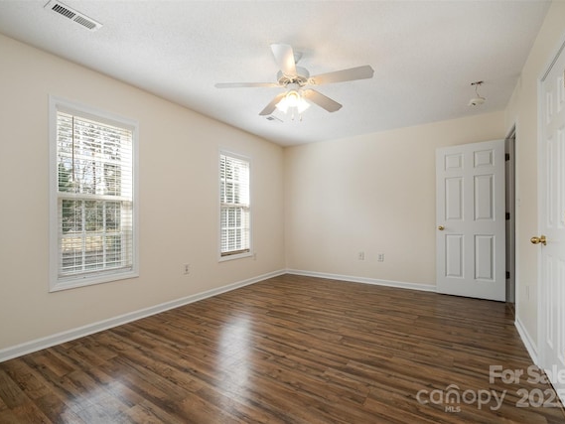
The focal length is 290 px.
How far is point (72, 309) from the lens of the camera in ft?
8.81

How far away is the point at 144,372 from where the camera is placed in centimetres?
211

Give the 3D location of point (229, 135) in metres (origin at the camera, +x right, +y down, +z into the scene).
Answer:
(-0.87, -1.25, 4.66)

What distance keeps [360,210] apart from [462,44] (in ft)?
9.95

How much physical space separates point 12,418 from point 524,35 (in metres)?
4.47

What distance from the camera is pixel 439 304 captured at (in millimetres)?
3839

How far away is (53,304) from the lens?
2.54 metres

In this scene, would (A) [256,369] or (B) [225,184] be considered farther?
(B) [225,184]

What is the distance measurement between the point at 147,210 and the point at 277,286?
8.14 ft

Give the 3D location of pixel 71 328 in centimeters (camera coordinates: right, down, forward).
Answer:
(-202, 111, 267)

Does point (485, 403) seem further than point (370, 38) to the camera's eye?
No

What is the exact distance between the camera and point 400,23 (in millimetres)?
2193

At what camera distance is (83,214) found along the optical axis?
282 centimetres

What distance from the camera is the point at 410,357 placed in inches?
93.0

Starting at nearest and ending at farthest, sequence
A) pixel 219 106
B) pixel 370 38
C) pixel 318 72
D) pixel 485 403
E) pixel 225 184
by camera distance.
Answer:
pixel 485 403
pixel 370 38
pixel 318 72
pixel 219 106
pixel 225 184

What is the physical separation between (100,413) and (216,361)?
83 cm

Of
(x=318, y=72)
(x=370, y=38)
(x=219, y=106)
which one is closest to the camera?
(x=370, y=38)

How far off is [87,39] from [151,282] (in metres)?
2.53

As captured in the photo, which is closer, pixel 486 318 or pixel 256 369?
pixel 256 369

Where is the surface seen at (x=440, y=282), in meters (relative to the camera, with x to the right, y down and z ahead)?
(2.37, 1.06, 4.38)

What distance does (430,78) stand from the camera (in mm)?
3104

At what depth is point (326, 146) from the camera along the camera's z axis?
18.2ft

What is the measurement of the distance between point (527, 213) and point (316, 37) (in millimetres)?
2404
